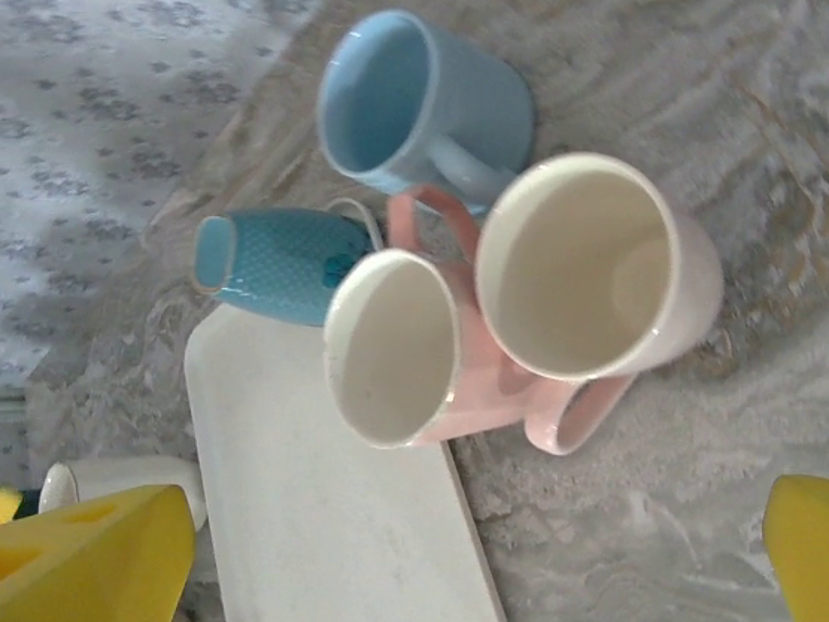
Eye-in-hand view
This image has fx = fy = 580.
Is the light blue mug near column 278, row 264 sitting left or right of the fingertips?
Compared with the jaws, the light blue mug near column 278, row 264 is off to the left.
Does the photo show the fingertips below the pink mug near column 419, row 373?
Yes.
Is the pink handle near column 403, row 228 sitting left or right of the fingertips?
Compared with the jaws, the pink handle near column 403, row 228 is off to the left.
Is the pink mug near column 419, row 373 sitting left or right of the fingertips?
Compared with the jaws, the pink mug near column 419, row 373 is off to the left.
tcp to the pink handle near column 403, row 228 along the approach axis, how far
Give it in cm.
The along-axis distance from the fingertips to the pink handle near column 403, row 228 works out to 18.2 cm.
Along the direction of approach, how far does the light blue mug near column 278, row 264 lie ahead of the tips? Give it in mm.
The forward distance from the fingertips along the gripper's pointing direction to the light blue mug near column 278, row 264 is 256 mm.
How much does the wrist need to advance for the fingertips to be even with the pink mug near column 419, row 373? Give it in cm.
Along the gripper's pointing direction, the pink mug near column 419, row 373 lies ahead of the fingertips by 18.1 cm.
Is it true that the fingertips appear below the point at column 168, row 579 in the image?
No.
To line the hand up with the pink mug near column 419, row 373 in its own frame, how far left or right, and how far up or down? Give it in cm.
To line the gripper up with the pink mug near column 419, row 373 in its own frame, it should move 2.8 cm to the left and 9.4 cm down.
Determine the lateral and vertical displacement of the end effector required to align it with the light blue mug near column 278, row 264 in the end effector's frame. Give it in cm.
The sideways and vertical offset from the gripper's axis to the light blue mug near column 278, row 264 is 11.8 cm to the left and 6.5 cm down.
